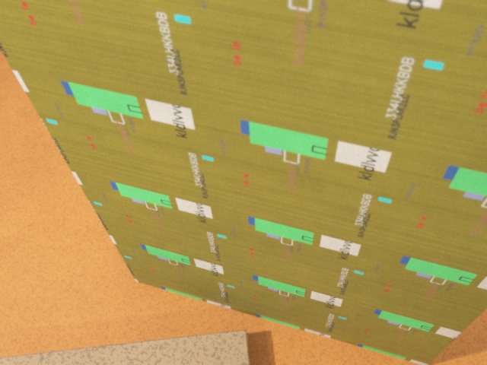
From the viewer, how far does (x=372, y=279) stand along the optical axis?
0.828 ft

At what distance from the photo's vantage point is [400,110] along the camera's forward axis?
0.499 feet

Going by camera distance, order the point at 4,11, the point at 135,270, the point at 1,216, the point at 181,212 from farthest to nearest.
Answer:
1. the point at 1,216
2. the point at 135,270
3. the point at 181,212
4. the point at 4,11

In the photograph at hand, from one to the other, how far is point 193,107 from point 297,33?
5.4cm

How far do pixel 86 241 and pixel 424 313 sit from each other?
244mm

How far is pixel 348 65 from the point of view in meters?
0.144

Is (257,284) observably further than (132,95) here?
Yes

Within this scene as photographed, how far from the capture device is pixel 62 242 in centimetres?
39.4

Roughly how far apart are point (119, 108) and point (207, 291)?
180 mm

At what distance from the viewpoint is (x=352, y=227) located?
8.54 inches

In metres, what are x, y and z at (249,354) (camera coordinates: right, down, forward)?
(0.004, 0.112, 0.345)

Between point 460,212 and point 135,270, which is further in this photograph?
point 135,270

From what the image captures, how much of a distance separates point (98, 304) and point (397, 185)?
0.834 feet

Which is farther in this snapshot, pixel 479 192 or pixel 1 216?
pixel 1 216

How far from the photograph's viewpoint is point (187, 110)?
0.184 meters

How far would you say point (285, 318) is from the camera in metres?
0.341

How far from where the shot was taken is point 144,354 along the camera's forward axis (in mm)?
325

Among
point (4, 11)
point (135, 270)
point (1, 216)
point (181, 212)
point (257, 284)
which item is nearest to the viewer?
point (4, 11)

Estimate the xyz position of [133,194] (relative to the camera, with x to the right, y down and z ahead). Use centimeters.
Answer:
(-5.3, 0.6, 25.4)

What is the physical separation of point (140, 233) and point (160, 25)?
16.3cm

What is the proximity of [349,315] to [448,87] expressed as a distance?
190 millimetres

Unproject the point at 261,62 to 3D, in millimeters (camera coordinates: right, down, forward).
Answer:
(5, -35, 153)

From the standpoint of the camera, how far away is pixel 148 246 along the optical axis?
1.011 ft
